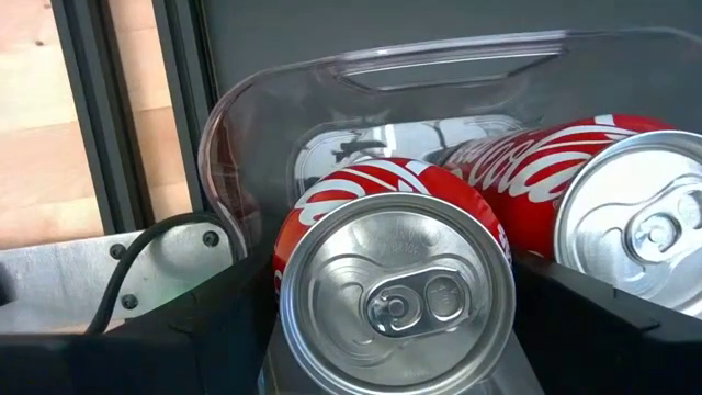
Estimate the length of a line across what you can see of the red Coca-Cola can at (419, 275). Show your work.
Physical span ≈ 5.4 cm
Edge pixels: (277, 278), (511, 274)
Apparent span = √((511 − 277)² + (278 − 274)²) = 234 px
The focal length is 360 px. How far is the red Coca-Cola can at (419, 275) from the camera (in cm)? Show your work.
Depth = focal length × physical span / apparent span = 360 × 5.4 / 234 = 8.3 cm
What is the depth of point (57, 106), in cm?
20.2
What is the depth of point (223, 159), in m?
0.202
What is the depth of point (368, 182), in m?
0.093
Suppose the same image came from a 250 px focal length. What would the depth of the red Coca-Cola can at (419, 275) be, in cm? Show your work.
Depth = focal length × physical span / apparent span = 250 × 5.4 / 234 = 5.8 cm
